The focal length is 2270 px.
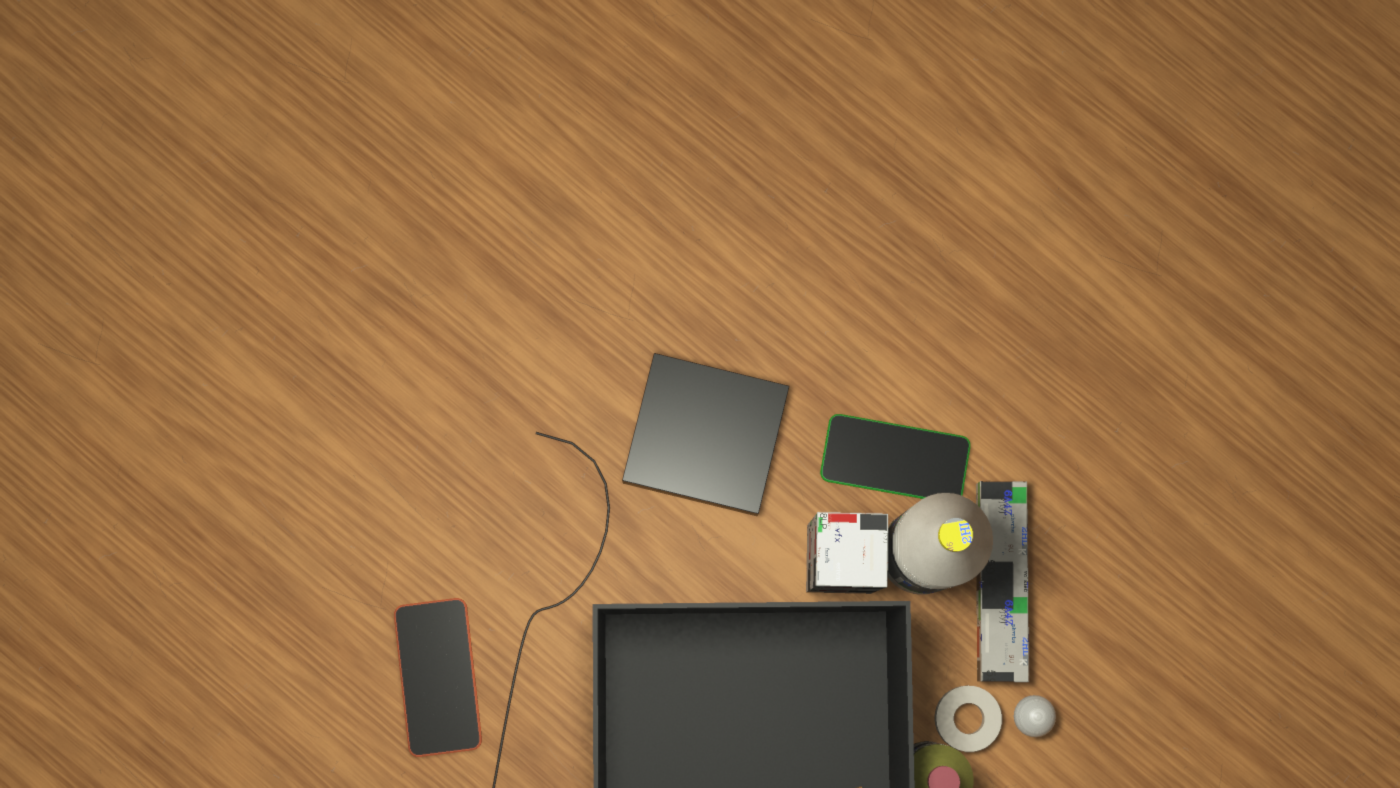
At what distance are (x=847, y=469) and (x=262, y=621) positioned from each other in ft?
2.061

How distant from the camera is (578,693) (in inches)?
92.62

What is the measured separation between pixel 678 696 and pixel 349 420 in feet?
1.474

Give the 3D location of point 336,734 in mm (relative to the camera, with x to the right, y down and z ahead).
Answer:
(-375, 351, 2346)

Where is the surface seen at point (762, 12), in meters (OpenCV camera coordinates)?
(0.067, -0.410, 2.442)

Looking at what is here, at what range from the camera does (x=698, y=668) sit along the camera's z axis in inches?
92.65

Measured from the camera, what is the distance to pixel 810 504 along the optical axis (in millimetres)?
2378

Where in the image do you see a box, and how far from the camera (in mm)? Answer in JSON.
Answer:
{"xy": [847, 553], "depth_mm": 2180}

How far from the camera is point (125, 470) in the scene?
237.8 centimetres

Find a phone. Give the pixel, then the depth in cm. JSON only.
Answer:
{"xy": [437, 677], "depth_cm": 234.6}

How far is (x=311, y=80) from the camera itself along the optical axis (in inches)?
95.66

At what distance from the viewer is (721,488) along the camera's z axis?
2.338 meters

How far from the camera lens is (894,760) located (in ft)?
7.477

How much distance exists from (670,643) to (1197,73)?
828 mm

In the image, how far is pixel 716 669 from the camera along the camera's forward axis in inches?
92.65

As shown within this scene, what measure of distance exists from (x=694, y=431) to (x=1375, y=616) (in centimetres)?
73.5
